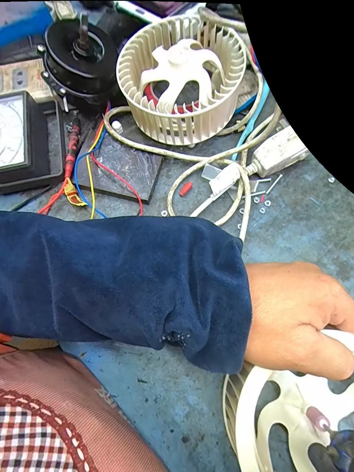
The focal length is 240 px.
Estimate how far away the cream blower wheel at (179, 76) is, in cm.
29.8
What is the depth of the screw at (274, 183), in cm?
29.6
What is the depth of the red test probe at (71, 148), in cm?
30.6
